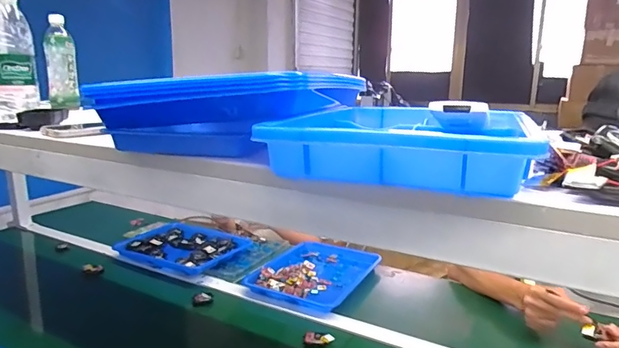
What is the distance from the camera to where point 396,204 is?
1.092 feet

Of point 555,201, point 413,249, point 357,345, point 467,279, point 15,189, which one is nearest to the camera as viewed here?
point 555,201

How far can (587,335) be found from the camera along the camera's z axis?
75.6cm

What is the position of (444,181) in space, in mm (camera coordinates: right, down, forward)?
(97, 5, 310)

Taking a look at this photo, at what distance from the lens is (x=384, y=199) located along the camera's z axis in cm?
33.7

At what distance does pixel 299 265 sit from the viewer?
1.100 m

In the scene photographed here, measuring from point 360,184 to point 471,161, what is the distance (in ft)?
0.279

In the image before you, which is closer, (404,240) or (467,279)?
(404,240)

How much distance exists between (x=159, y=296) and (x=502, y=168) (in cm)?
92.2

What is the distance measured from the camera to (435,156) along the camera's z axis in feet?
1.003

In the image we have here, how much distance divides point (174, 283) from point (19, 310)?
729mm

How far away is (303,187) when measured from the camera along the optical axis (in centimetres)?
36.5

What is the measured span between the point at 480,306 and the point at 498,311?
3.8 centimetres

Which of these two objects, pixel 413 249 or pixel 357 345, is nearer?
pixel 413 249

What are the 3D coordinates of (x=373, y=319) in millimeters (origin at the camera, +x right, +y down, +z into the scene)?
(147, 332, 982)

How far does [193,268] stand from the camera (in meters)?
1.060

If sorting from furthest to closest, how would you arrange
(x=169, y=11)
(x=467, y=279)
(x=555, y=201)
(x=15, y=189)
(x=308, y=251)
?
1. (x=169, y=11)
2. (x=15, y=189)
3. (x=308, y=251)
4. (x=467, y=279)
5. (x=555, y=201)

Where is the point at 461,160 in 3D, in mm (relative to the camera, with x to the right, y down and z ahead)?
(106, -9, 300)

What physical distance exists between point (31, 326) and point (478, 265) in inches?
59.46

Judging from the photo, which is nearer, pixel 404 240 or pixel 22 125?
pixel 404 240

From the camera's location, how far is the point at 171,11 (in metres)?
2.360

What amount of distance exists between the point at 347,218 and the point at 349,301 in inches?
28.25

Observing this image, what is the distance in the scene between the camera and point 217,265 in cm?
107.8
